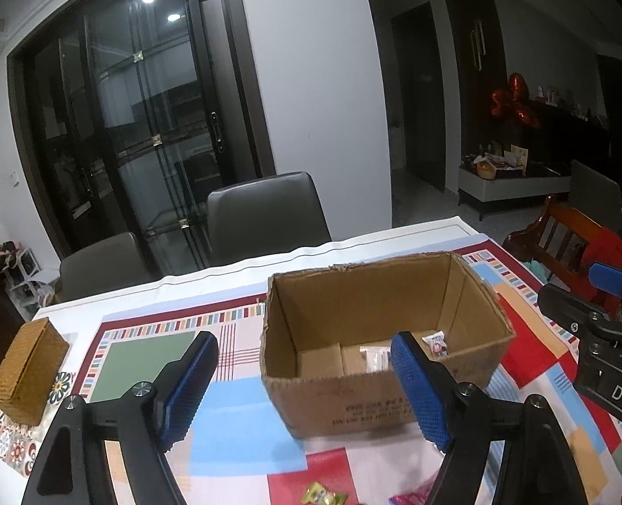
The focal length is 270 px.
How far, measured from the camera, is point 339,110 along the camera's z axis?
45.92 inches

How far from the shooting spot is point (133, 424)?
0.171ft

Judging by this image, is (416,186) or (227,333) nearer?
(227,333)

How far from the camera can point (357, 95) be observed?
1138 mm

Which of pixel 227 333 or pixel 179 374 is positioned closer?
pixel 179 374

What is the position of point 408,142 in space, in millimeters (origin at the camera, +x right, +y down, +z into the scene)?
(1258, -1418, 3135)

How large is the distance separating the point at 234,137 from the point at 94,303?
1.004 meters

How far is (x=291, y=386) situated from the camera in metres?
0.195

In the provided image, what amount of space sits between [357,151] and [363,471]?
1.309 meters

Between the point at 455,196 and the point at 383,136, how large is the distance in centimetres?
157.9

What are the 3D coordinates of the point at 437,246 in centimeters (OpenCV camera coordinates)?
(29.4, -1.5, 58.2)

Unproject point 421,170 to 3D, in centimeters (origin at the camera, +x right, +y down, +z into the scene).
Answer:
(135.0, -101.9, 303.6)

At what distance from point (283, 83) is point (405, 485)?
135.7 centimetres

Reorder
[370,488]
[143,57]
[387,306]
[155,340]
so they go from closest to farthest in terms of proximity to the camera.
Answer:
[370,488]
[387,306]
[155,340]
[143,57]

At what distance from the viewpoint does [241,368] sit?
0.381 metres

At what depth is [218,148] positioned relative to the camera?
4.095ft

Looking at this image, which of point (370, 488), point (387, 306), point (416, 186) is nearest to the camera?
point (370, 488)

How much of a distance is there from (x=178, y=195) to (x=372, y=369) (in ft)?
4.607

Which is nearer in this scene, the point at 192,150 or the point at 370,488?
the point at 370,488

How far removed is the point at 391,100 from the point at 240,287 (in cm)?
341.7

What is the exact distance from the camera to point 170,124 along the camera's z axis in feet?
3.776

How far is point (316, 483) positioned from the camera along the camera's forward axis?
0.220 metres

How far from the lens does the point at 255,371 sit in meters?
0.375
